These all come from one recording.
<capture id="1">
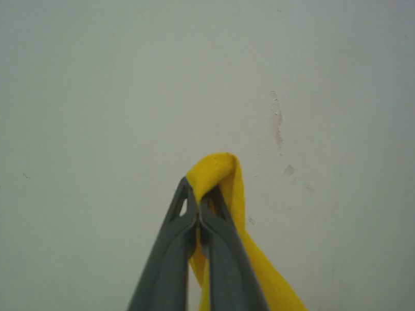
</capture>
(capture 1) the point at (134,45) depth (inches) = 13
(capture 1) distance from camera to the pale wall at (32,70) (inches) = 13
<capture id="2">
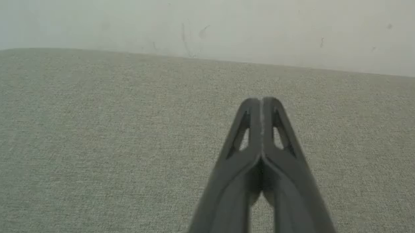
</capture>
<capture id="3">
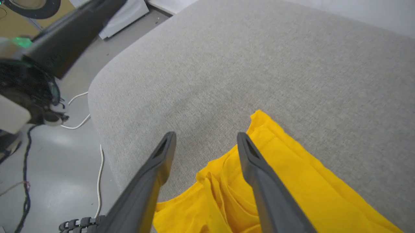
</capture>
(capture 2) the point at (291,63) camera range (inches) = 25
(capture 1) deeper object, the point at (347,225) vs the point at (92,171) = point at (347,225)
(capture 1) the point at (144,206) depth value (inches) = 14
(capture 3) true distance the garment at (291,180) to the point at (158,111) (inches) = 8
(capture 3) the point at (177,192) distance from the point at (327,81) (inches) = 9
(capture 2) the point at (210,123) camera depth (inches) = 13
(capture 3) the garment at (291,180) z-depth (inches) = 5
